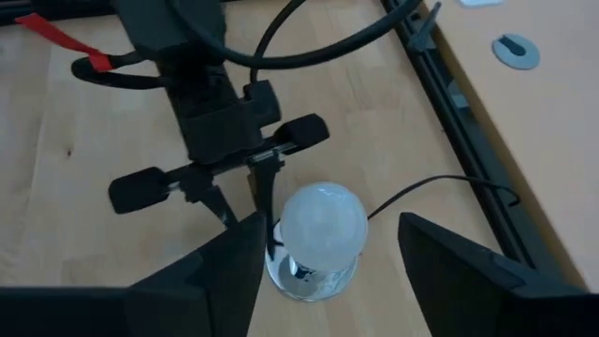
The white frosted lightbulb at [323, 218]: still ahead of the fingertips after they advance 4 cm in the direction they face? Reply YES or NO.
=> YES.
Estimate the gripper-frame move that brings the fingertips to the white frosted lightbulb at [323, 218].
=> Right by 0.3 cm, then down by 4.5 cm, then forward by 8.1 cm.
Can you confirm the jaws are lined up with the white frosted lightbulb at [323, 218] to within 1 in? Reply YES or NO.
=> NO.
